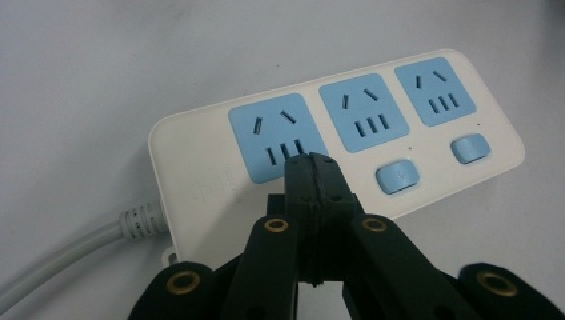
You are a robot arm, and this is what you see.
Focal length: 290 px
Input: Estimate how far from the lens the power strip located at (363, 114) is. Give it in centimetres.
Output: 13.1 cm
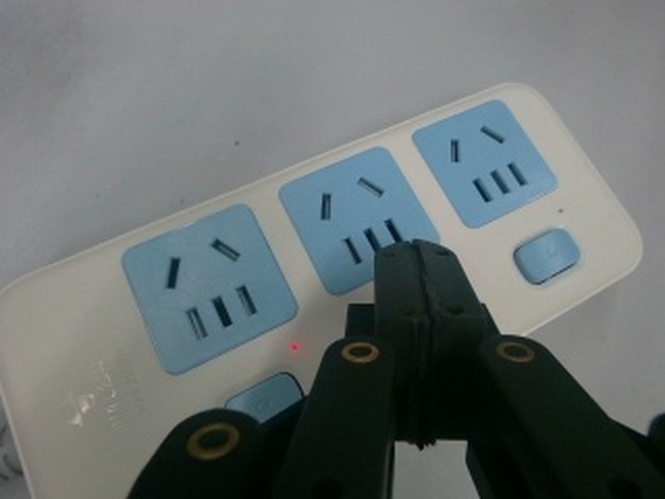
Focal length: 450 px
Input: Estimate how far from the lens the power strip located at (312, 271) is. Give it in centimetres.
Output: 11.7 cm
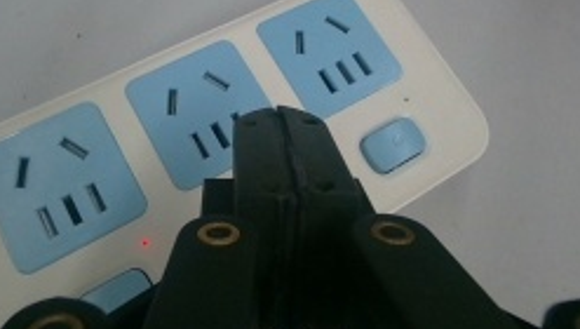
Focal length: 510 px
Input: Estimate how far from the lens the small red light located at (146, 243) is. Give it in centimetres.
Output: 12.5 cm
